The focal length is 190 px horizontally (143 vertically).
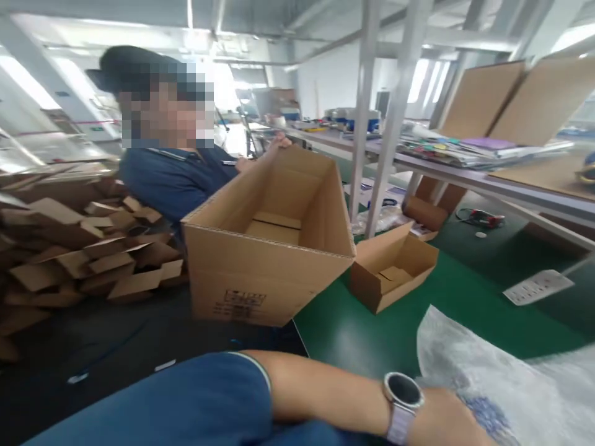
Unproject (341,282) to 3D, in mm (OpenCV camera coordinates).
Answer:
(148, 266, 632)

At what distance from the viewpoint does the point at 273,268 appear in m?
0.318

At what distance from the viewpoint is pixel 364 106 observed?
0.526m

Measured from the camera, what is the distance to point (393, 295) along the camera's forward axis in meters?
0.513

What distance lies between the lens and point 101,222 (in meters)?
2.118

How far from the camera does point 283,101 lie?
1575 millimetres

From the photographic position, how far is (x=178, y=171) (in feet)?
2.048

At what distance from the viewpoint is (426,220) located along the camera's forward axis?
76.7 cm

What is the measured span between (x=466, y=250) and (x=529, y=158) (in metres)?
0.573

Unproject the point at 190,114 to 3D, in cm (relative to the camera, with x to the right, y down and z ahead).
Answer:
(-55.9, -76.6, 113.4)

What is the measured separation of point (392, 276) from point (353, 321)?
0.241 m

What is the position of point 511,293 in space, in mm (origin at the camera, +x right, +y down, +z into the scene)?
(627, 278, 480)

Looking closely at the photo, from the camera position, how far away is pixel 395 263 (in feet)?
2.144

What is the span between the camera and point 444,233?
0.849 meters
